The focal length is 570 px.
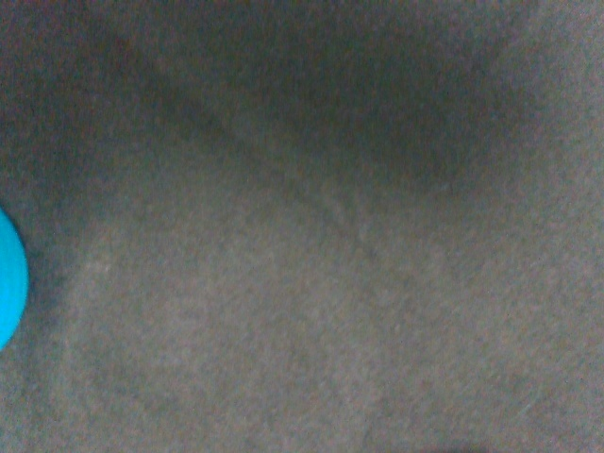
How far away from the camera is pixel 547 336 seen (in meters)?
0.16

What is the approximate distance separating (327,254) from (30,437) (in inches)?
3.83

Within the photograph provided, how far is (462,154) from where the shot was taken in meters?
0.16

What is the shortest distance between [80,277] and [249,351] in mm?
51

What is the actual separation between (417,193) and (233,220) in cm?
5.2

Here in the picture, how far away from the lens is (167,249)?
0.16 meters

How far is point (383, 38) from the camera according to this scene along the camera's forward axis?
0.526 feet

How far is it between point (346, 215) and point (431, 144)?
0.100 ft

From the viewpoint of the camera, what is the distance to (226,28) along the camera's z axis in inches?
6.35

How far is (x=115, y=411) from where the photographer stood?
6.34 inches

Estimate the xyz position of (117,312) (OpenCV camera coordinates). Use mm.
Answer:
(-52, 24, 161)

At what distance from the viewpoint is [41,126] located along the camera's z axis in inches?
6.39

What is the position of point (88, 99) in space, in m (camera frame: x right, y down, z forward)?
(-0.060, -0.036, 0.162)

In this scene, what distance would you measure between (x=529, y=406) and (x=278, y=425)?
0.07m

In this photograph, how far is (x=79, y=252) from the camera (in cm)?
16.2

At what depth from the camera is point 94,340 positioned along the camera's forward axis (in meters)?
0.16

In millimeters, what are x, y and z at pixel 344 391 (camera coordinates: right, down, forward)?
(12, 45, 159)

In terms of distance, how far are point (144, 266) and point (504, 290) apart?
10.0 centimetres
